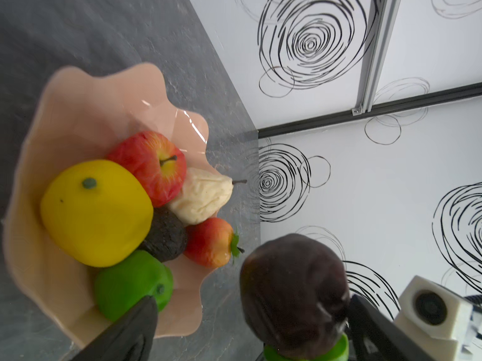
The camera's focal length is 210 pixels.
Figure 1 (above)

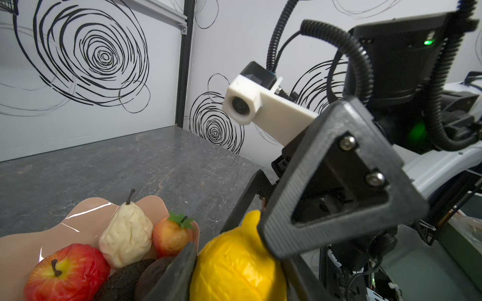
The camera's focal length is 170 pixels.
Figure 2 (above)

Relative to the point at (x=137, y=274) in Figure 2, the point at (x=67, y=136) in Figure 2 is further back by 29.7 cm.
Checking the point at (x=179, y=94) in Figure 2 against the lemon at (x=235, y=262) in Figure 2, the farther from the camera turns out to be the point at (x=179, y=94) in Figure 2.
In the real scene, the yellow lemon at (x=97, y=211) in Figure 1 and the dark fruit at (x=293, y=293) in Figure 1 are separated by 11.7 cm, point to point.
